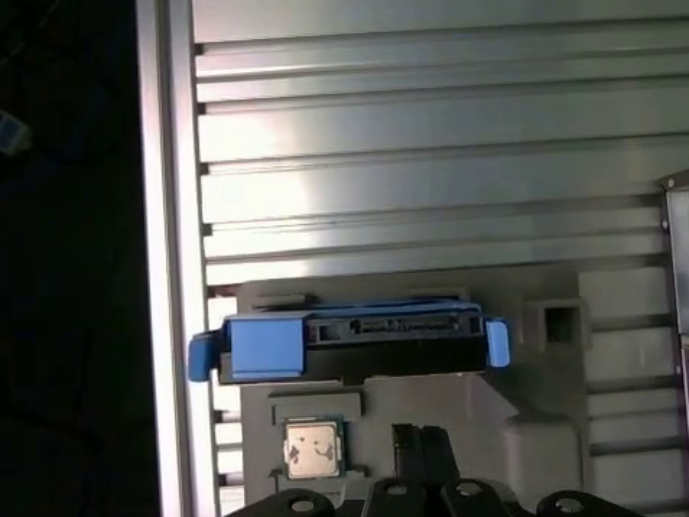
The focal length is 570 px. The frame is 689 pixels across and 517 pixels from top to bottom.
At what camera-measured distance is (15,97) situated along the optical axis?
1.224 m

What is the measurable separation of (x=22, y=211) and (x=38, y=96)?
0.805ft

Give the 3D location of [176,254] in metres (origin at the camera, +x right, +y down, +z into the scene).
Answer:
(-0.109, -0.003, 0.382)

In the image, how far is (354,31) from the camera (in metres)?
0.373

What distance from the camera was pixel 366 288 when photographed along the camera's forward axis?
368 millimetres

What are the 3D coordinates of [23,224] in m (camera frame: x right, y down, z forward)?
(-0.662, -0.071, 1.218)

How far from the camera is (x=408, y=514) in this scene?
0.103 meters

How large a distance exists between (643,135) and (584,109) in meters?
0.043

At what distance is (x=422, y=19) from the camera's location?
1.217 feet

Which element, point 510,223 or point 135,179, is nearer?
point 510,223

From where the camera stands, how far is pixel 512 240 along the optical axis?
367 mm

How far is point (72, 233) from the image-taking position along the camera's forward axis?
1.216 metres

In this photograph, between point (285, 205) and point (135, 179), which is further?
point (135, 179)

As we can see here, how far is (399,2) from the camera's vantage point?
1.219ft

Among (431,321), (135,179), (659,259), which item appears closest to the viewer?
(431,321)

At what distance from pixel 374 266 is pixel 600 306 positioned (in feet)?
0.491

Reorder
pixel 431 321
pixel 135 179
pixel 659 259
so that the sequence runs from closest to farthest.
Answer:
pixel 431 321 < pixel 659 259 < pixel 135 179

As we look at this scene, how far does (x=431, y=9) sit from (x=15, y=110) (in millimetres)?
1143

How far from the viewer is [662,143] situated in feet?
1.191

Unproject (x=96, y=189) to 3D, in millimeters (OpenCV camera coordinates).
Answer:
(-516, -144, 1216)

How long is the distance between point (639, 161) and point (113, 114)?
1.119 m

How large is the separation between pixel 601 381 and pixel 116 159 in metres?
1.107

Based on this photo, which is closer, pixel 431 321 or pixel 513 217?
pixel 431 321
